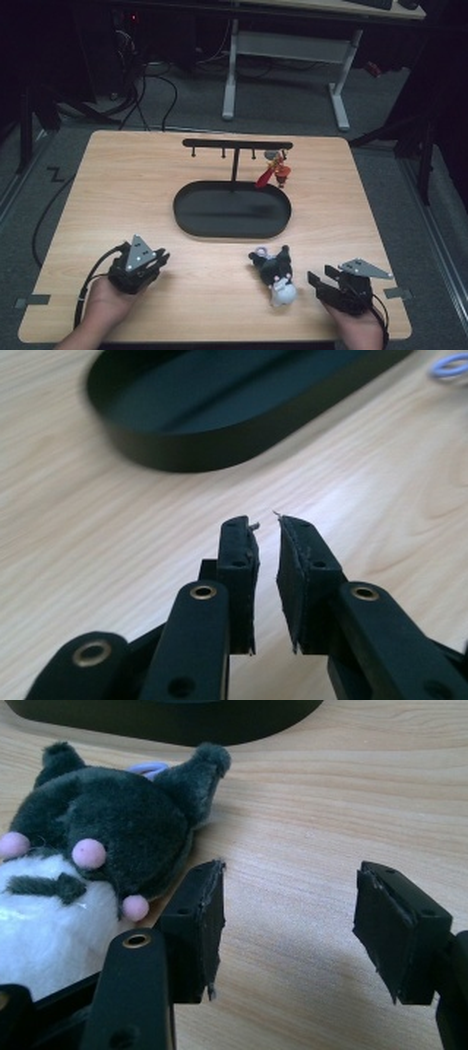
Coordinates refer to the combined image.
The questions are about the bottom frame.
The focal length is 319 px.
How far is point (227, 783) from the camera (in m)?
0.18
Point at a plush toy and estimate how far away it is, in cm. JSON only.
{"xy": [94, 846], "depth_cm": 10.9}
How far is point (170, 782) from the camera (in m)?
0.14
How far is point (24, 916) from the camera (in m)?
0.09
